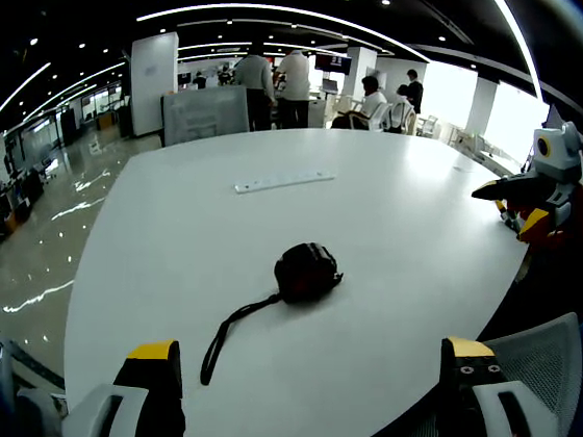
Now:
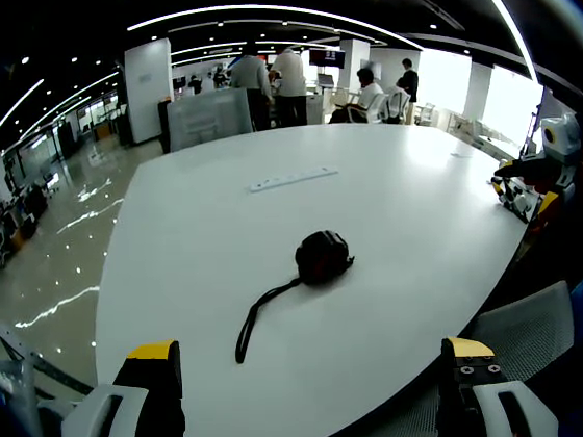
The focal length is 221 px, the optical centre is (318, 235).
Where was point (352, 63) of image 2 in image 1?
[358, 71]
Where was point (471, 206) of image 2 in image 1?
[471, 222]
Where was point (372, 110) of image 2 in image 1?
[374, 119]
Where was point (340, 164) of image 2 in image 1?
[337, 171]
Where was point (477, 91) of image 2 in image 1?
[481, 106]
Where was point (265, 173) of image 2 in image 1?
[257, 174]
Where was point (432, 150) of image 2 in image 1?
[432, 162]
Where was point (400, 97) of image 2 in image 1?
[403, 107]
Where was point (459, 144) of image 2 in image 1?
[460, 157]
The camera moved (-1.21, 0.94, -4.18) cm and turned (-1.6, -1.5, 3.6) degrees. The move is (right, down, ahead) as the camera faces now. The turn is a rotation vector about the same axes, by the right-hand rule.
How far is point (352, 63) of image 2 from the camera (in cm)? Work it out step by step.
Same point in image 1: (358, 71)
Lens distortion: too large to triangulate
Estimated depth ≈ 359.1 cm
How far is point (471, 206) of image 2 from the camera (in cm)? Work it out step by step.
Same point in image 1: (471, 222)
Lens distortion: too large to triangulate
Estimated depth ≈ 61.1 cm
